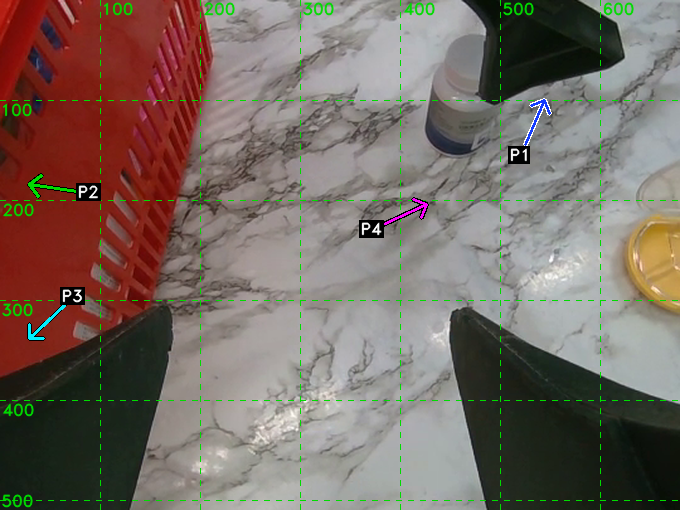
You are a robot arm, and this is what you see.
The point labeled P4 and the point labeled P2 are 27.2 cm apart.
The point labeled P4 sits 38.8 cm from the camera.
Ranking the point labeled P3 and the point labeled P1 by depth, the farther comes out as the point labeled P1.
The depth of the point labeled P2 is 19.8 cm.
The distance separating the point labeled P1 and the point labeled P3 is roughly 40.6 cm.
